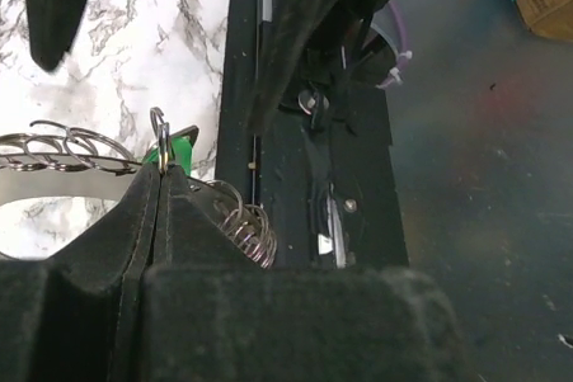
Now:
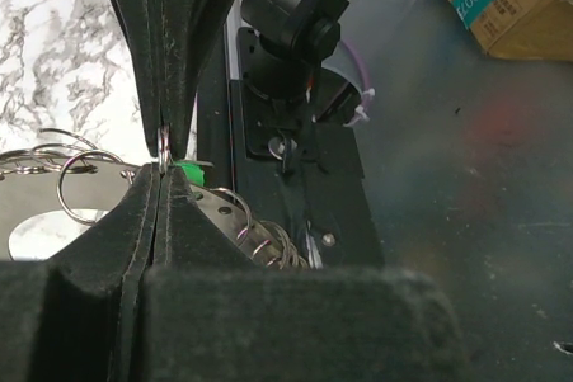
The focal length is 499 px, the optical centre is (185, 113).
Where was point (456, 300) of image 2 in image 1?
[470, 282]
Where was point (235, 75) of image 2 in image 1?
[268, 16]
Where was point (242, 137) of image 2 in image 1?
[270, 85]
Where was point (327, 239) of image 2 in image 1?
[349, 204]
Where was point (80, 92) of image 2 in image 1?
[102, 12]
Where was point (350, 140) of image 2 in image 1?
[381, 103]
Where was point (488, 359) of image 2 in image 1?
[494, 345]
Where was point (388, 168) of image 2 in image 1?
[416, 137]
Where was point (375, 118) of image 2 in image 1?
[408, 83]
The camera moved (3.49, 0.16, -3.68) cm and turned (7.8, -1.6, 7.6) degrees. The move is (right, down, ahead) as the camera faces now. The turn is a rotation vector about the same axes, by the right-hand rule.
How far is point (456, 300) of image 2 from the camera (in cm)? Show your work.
Same point in image 1: (470, 282)
Lens distortion: small
Corrected for the turn = (470, 282) rotated by (-7.8, 1.6, -7.6) degrees = (531, 321)
Parallax in x = 531 - 456 = 75 px
Pixels from centre = 531 - 185 = 346 px
Depth = (focal length * move right - pixels from centre * move ahead) / parallax = (499 * 3.49 - 346 * (-3.68)) / 75 = (1741.51 - (-1273.28)) / 75 = 3014.79 / 75 = 40.2 cm
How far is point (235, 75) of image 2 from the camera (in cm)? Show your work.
Same point in image 1: (268, 16)
Lens distortion: small
Corrected for the turn = (268, 16) rotated by (-7.8, 1.6, -7.6) degrees = (272, 74)
Parallax in x = 272 - 235 = 37 px
Pixels from centre = 272 - 185 = 87 px
Depth = (focal length * move right - pixels from centre * move ahead) / parallax = (499 * 3.49 - 87 * (-3.68)) / 37 = (1741.51 - (-320.16)) / 37 = 2061.67 / 37 = 55.7 cm
